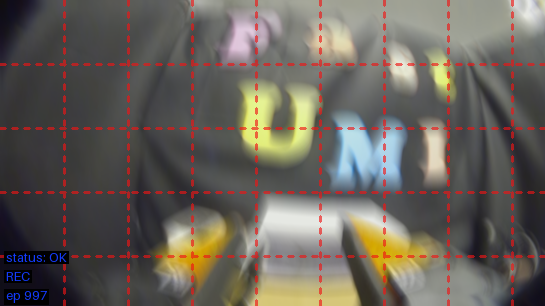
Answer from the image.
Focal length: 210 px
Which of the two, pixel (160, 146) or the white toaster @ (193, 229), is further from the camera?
pixel (160, 146)

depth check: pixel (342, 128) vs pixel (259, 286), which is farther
pixel (342, 128)

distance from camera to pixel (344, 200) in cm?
83.5

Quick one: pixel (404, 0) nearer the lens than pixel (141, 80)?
No

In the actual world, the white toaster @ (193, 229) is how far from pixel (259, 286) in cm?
30.9

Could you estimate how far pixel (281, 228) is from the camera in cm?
51.0

